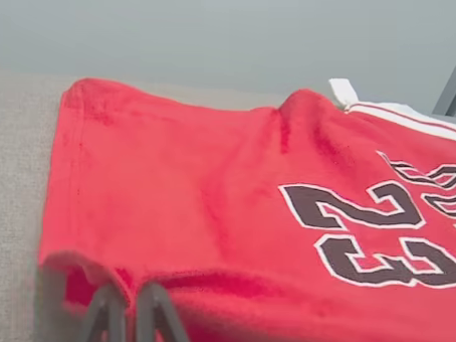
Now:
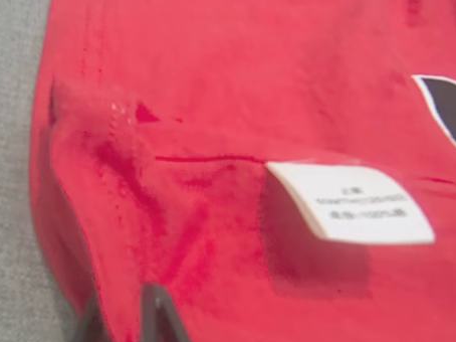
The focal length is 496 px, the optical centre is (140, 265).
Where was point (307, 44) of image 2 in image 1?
[208, 179]
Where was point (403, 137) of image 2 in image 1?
[269, 225]
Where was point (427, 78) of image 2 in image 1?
[287, 187]
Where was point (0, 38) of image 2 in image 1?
[23, 208]
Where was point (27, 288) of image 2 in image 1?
[55, 332]
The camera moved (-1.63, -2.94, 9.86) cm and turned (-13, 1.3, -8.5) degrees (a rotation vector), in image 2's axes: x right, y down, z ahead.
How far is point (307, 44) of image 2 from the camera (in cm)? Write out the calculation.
Same point in image 1: (208, 179)
Lens distortion: small
Without the rotation = (208, 179) rotated by (13, -1.3, 8.5) degrees = (222, 68)
Parallax in x = 222 - 307 = -85 px
Pixels from centre = 222 - 140 = 82 px
Depth = (focal length * move right - pixels from centre * move ahead) / parallax = (496 * (-1.63) - 82 * 9.86) / (-85) = (-808.48 - 808.52) / (-85) = -1617 / (-85) = 19.0 cm
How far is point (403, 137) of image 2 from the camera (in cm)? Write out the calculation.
Same point in image 1: (269, 225)
Lens distortion: small
Without the rotation = (269, 225) rotated by (13, -1.3, 8.5) degrees = (275, 128)
Parallax in x = 275 - 403 = -128 px
Pixels from centre = 275 - 140 = 135 px
Depth = (focal length * move right - pixels from centre * move ahead) / parallax = (496 * (-1.63) - 135 * 9.86) / (-128) = (-808.48 - 1331.1) / (-128) = -2139.58 / (-128) = 16.7 cm
